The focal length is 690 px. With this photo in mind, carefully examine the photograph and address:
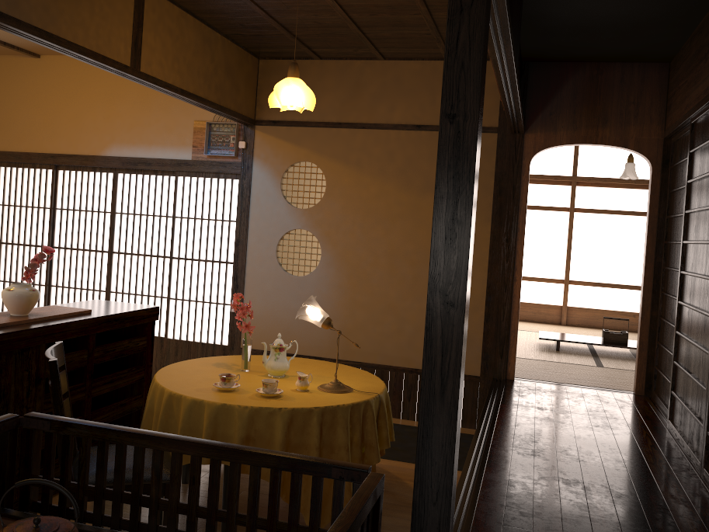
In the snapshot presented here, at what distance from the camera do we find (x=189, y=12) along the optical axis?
4.86 m

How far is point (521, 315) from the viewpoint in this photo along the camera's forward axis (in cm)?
971

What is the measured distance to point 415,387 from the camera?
5.84 m

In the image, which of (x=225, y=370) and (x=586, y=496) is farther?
(x=225, y=370)

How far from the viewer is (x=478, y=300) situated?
18.6 ft

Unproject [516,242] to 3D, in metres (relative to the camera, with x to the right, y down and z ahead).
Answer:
(1.32, -0.19, 5.59)

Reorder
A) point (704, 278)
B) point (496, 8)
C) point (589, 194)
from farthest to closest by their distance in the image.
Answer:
point (589, 194) → point (704, 278) → point (496, 8)

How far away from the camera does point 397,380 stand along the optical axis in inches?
231

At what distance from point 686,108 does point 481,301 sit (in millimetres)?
2110

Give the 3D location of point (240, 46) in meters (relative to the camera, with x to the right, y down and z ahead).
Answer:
(-0.96, -1.84, 5.71)

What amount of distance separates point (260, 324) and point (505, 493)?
11.3 feet

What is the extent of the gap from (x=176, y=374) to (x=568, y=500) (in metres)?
2.15

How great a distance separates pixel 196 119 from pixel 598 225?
9.49 meters

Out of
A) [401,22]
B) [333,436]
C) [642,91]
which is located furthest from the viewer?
[642,91]

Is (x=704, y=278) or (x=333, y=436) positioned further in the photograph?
(x=704, y=278)

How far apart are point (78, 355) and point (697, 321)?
3502mm

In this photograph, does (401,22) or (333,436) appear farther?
(401,22)

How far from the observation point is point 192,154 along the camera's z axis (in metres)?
6.30

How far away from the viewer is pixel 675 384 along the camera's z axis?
4383mm

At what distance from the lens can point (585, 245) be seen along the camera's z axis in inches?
530

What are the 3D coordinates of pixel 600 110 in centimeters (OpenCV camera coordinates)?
(194, -123, 538)

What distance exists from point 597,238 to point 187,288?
336 inches

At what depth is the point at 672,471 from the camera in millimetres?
3613
